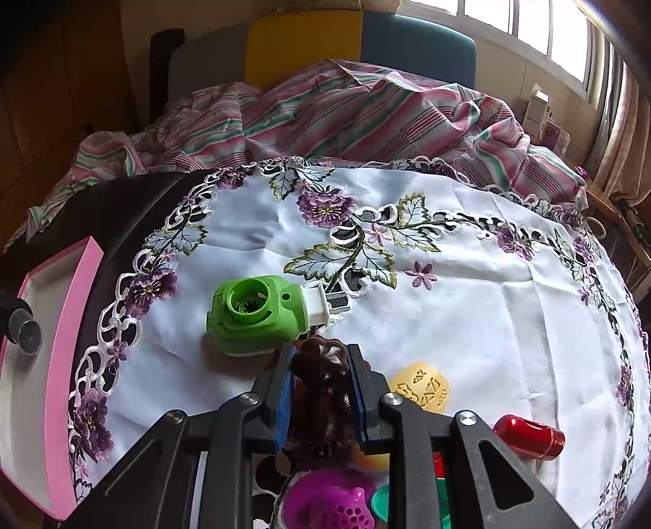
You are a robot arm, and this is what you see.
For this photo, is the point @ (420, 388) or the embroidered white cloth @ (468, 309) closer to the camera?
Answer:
Looks like the point @ (420, 388).
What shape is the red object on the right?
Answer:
Roughly cylindrical
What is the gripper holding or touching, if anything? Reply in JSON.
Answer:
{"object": "dark brown figurine", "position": "between the gripper's jaws"}
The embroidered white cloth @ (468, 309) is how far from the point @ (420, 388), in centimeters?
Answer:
approx 9.7 cm
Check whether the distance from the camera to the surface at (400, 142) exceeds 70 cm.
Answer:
Nope
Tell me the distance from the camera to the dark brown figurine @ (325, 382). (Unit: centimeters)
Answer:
10.4 cm from the camera.
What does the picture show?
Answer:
A gripper reaches over a white cloth with a floral embroidered border, on which several small colourful objects lie, with a striped cloth and a window behind.
